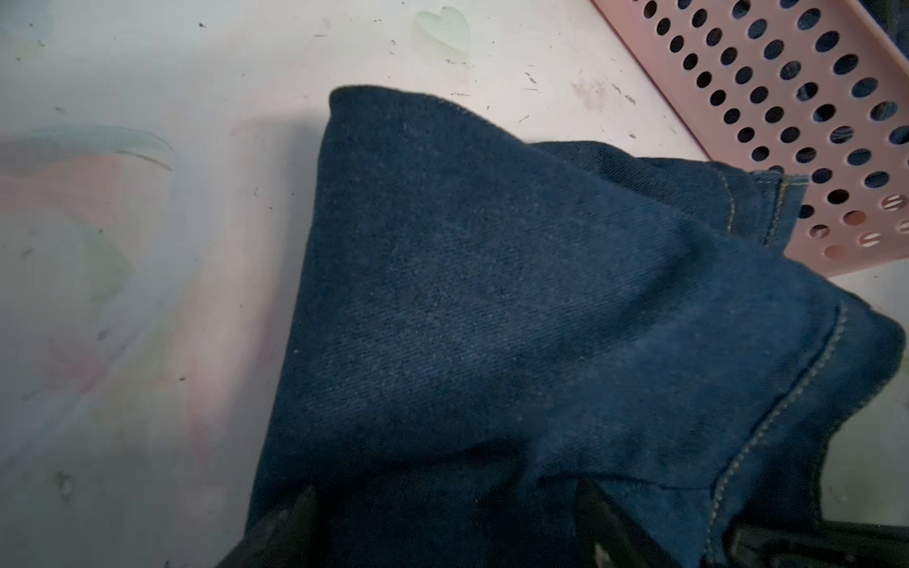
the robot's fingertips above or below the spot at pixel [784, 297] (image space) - Below
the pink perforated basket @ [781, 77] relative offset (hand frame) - Right: 200 millimeters, up: 117 millimeters, forward: 159 millimeters
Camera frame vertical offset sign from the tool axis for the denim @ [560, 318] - Up
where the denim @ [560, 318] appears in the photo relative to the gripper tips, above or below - Above
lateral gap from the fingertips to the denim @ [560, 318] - Right: 37 millimeters
